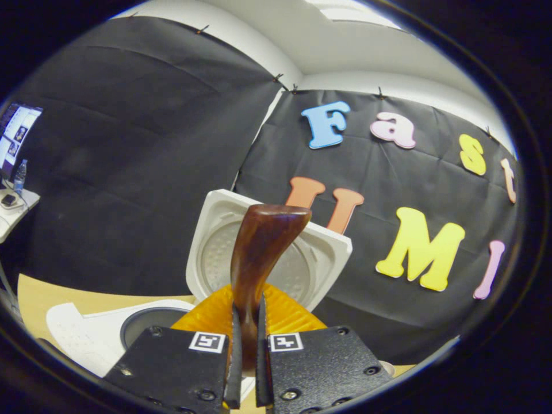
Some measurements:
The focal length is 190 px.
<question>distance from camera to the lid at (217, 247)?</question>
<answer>0.241 meters.</answer>
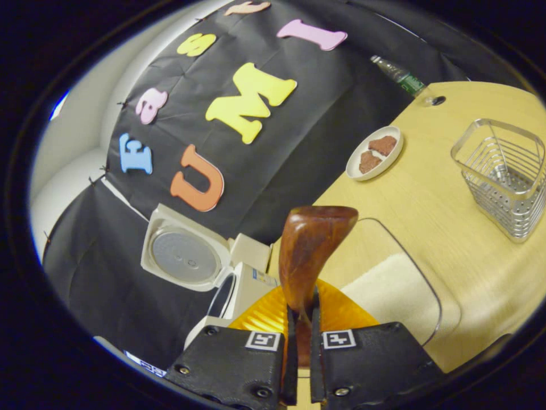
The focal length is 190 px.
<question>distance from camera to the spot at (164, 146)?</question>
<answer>0.762 meters.</answer>
